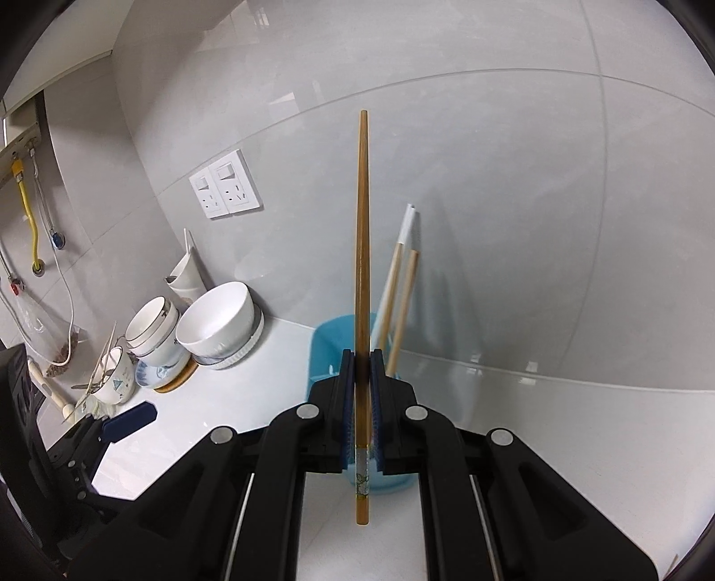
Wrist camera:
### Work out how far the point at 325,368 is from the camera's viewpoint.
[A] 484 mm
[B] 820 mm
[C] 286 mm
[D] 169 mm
[C] 286 mm

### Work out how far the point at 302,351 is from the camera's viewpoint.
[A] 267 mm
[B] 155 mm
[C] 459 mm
[C] 459 mm

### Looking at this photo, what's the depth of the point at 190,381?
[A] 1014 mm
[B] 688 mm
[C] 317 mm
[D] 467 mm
[D] 467 mm

